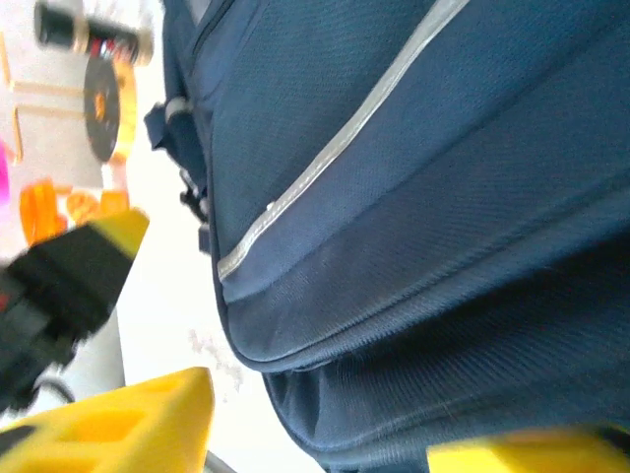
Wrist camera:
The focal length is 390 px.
**What's the distance from my viewpoint to point (64, 349)? Roughly is fine.**
21 centimeters

**Distance of point (81, 48) from the lens? Roughly is fine.**
40 centimeters

**Say how far point (64, 349) is from point (81, 48). Roughly is fine.**
34 centimeters

**I need the actual distance from point (80, 440) to point (18, 72), not the on-screen one. Roughly is fine.**
57 centimeters

**Which lies at a shorter distance from the camera: point (18, 72) or point (44, 315)?**
point (44, 315)

